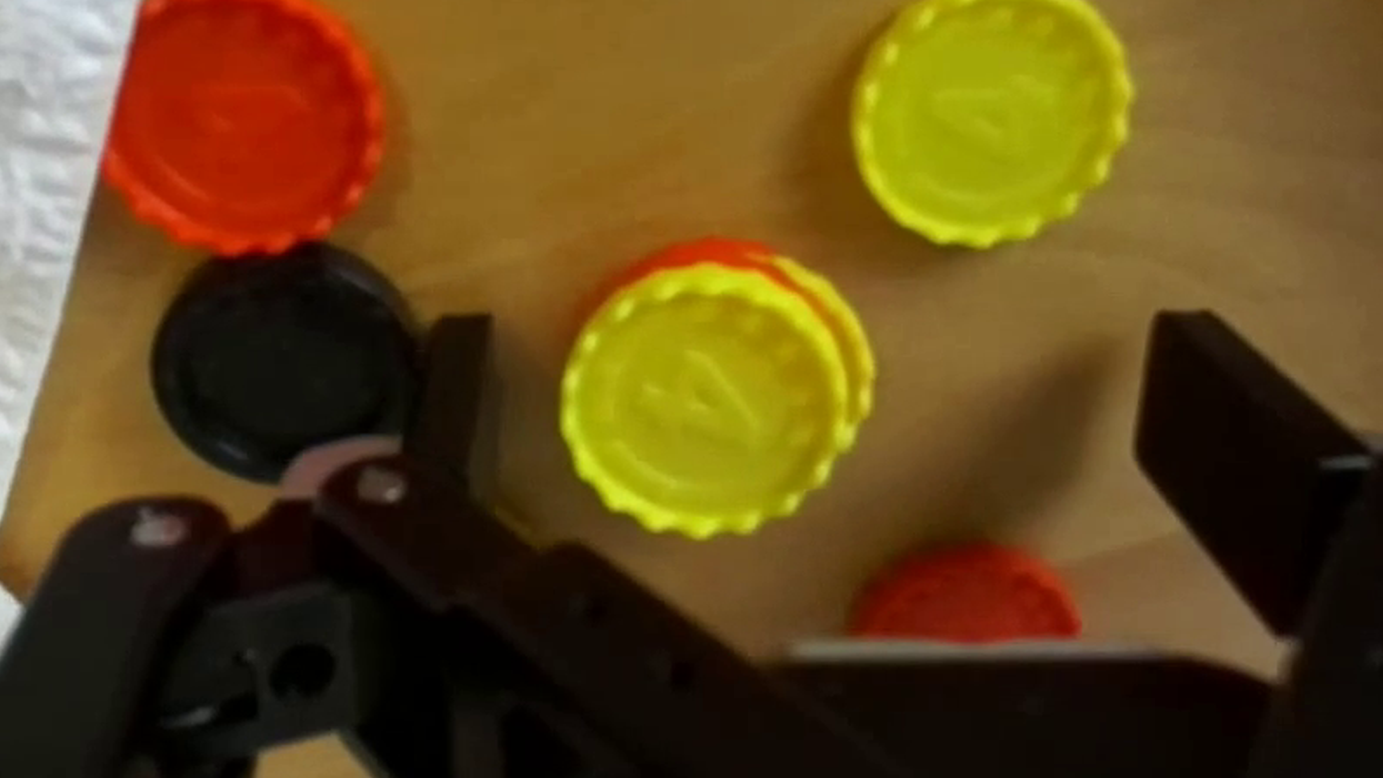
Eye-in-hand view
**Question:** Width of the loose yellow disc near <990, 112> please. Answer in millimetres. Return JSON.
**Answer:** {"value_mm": 32}

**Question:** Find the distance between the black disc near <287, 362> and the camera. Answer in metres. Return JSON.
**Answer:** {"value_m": 0.15}

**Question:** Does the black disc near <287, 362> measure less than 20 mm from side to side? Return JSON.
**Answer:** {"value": false}

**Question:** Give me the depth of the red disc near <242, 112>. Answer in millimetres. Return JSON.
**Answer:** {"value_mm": 140}

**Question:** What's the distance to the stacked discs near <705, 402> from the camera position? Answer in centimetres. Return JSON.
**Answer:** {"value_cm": 15}

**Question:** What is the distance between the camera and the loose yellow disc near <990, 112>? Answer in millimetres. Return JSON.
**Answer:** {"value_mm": 146}

